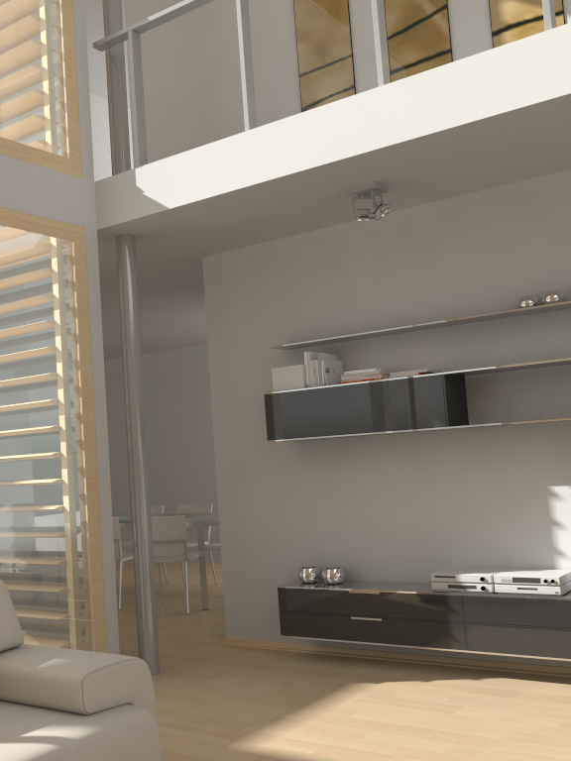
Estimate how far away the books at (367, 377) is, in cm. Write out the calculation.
Endpoints: (341, 378), (389, 375)
Real span ≈ 28.8 cm
Apparent span = √((389 - 341)² + (378 - 375)²) = 48 px
Focal length ≈ 880 px
Depth = focal length × real span / apparent span = 880 × 28.8 / 48 = 528.0 cm
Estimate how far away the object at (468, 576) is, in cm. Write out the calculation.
Endpoints: (431, 576), (506, 569)
Real span ≈ 41.7 cm
Apparent span = √((506 - 431)² + (576 - 569)²) = 75 px
Depth = focal length × real span / apparent span = 880 × 41.7 / 75 = 489.3 cm
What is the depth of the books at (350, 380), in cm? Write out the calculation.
Endpoints: (340, 379), (388, 376)
Real span ≈ 28.6 cm
Apparent span = √((388 - 340)² + (379 - 376)²) = 48 px
Depth = focal length × real span / apparent span = 880 × 28.6 / 48 = 524.3 cm
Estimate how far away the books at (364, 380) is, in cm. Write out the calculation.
Endpoints: (341, 378), (388, 378)
Real span ≈ 27.8 cm
Apparent span = 388 - 341 = 47 px
Depth = focal length × real span / apparent span = 880 × 27.8 / 47 = 520.5 cm
